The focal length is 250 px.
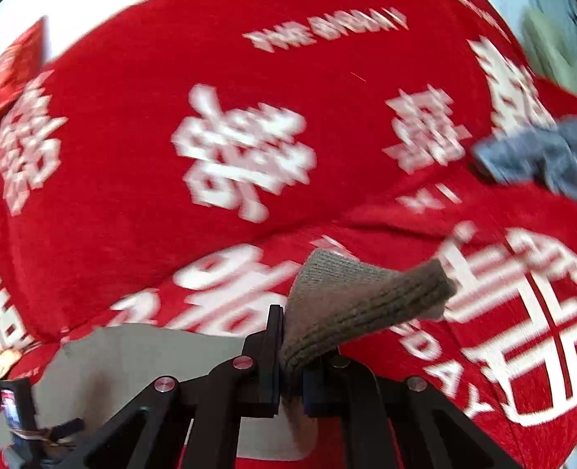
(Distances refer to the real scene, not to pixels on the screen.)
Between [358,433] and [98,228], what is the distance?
448mm

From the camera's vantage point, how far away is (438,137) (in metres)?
0.41

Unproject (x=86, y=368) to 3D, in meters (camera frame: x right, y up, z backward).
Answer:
(-0.352, -0.225, -0.287)

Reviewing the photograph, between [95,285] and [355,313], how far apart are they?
495 mm

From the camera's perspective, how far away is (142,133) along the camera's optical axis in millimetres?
314

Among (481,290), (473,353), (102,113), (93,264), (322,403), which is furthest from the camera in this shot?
(93,264)

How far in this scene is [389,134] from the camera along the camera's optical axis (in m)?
0.40

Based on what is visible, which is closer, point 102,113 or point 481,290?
point 481,290

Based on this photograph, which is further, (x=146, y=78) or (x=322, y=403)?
(x=146, y=78)

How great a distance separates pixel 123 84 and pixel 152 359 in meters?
0.40

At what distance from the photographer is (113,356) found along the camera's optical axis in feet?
0.96

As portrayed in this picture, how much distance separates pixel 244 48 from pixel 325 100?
156mm

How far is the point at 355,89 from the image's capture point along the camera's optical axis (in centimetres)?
36.6

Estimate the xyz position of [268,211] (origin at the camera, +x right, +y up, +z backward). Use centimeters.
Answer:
(-3.2, 3.6, -40.0)

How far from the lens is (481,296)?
0.23m

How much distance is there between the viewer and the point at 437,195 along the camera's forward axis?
0.39 m

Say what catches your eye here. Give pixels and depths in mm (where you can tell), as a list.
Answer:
- crumpled blue-grey cloth [559,161]
- garment [158,355]: 274 mm

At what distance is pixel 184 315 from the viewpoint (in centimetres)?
34.0
